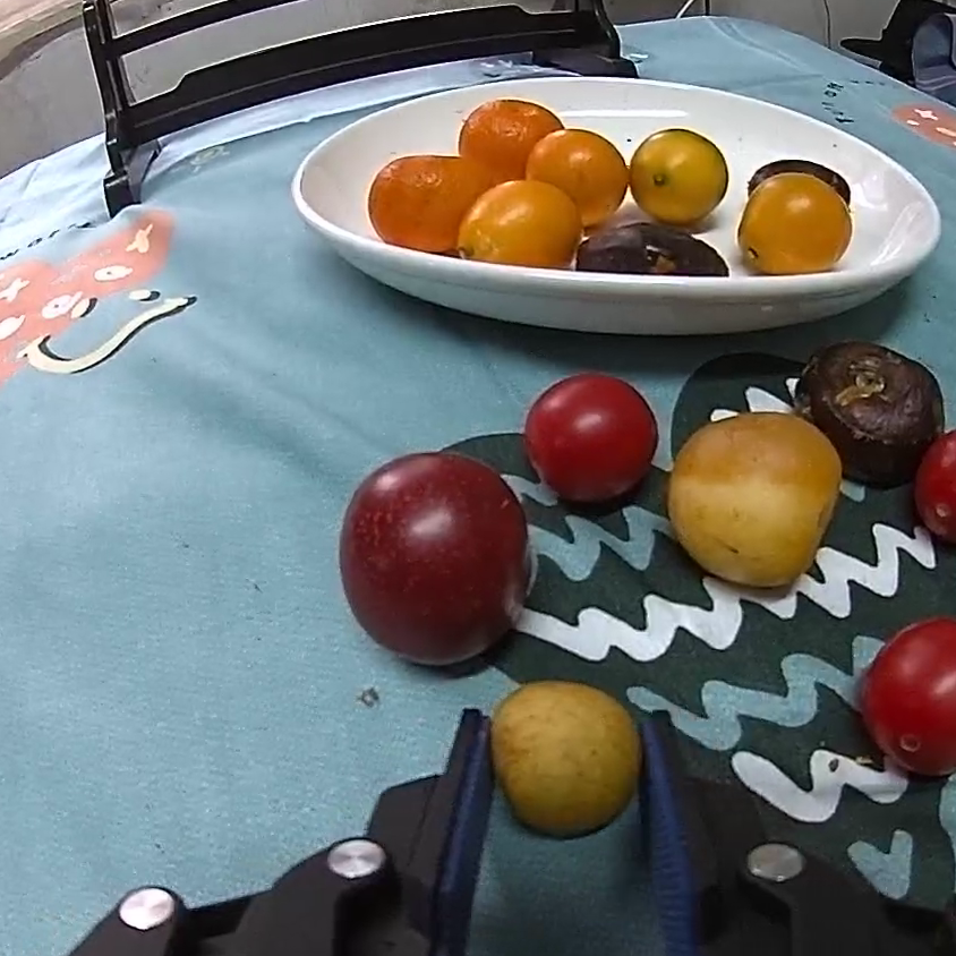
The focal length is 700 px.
Should someone behind the camera, looking the same way, grab the bigger yellow-orange fruit @ (751,497) with their right or left hand if they want to reach across their body?

left

A cursor meant for the bigger yellow-orange fruit @ (751,497) was placed on the small yellow fruit @ (564,758) by mistake. Which direction, as seen in this photo, corrects it: right or left?

right

Which is safer from a crop that removes the top part of the photo, the small yellow fruit @ (564,758) or the dark red plum?

the small yellow fruit

